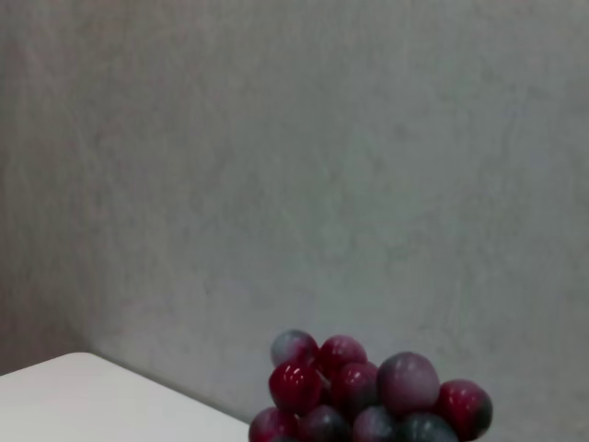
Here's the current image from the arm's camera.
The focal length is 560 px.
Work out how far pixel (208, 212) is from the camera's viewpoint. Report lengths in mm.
696
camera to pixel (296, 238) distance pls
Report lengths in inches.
24.8
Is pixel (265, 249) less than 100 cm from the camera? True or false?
true
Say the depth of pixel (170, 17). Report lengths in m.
0.686
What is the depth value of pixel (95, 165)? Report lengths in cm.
80.0
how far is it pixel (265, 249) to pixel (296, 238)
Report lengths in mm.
48
